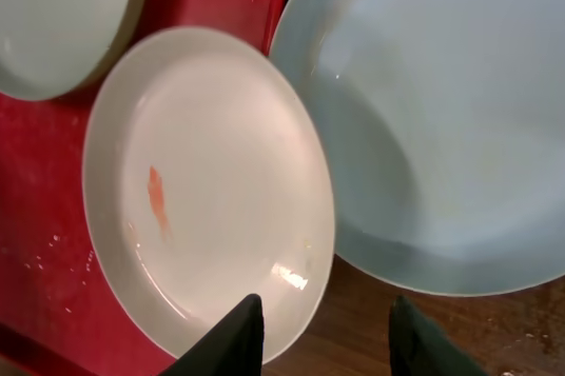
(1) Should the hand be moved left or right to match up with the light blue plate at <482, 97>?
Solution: It's right for the light blue plate at <482, 97>.
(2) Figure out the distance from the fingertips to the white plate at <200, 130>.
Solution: The gap is 15.1 centimeters.
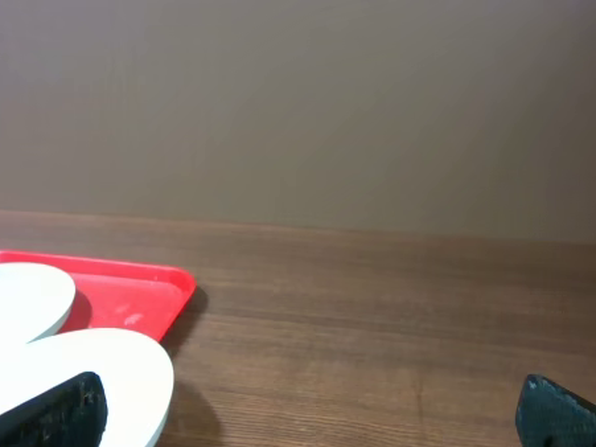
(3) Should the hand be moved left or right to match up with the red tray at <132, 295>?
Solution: It's left for the red tray at <132, 295>.
